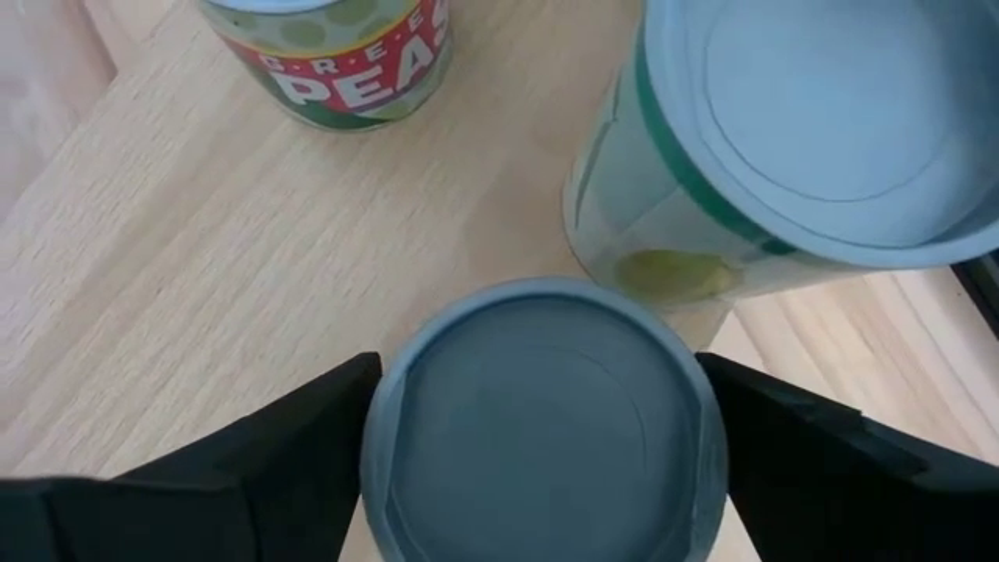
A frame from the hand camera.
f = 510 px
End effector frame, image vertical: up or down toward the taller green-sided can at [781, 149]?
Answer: Up
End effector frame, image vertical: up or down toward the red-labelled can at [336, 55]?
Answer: Up
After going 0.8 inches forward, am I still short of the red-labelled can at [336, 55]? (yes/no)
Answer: Yes
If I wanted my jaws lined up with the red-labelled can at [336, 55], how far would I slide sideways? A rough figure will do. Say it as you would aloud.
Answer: Left: two inches
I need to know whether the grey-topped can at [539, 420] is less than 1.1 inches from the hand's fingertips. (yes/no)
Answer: Yes
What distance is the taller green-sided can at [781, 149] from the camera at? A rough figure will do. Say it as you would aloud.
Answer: Three inches
